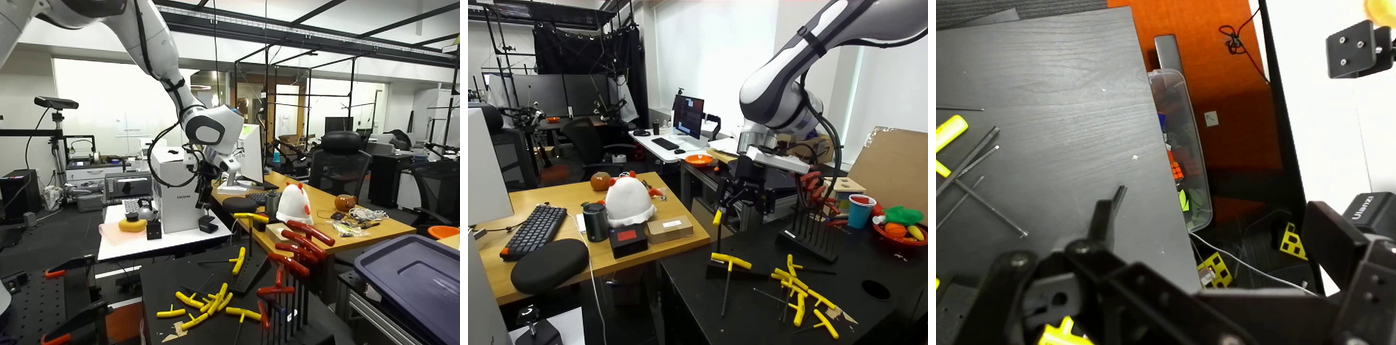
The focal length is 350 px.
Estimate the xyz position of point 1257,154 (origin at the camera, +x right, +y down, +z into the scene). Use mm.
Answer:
(381, -76, 1513)

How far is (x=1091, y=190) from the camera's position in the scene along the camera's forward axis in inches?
16.25

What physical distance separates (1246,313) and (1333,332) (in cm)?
2.1

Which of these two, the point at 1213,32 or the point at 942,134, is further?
the point at 1213,32

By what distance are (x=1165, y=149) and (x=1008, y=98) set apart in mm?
194

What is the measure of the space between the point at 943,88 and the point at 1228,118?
1233 millimetres

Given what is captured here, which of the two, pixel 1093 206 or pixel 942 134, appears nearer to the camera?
pixel 942 134

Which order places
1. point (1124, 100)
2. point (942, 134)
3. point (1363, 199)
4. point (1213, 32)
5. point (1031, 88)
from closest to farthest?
point (942, 134), point (1031, 88), point (1124, 100), point (1363, 199), point (1213, 32)

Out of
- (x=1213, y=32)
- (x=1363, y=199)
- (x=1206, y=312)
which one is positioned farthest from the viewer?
(x=1213, y=32)

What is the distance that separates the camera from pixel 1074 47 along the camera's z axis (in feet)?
1.329

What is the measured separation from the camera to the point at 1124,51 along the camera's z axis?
0.430 meters

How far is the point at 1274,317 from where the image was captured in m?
0.090

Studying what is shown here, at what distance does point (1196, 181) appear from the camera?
1.192m

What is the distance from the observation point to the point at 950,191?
1.165 feet

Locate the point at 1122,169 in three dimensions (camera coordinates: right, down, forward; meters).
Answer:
(-0.053, -0.003, 0.428)

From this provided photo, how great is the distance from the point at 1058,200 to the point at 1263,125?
126.2 centimetres

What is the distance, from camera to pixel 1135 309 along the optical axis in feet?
0.274

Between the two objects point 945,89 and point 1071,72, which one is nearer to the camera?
point 945,89

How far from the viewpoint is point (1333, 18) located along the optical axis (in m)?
0.699

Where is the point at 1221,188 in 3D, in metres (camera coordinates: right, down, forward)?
(0.169, 0.048, 1.091)

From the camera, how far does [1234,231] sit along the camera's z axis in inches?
56.47

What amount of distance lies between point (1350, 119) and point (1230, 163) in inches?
30.82

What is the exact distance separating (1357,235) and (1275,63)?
0.589 m
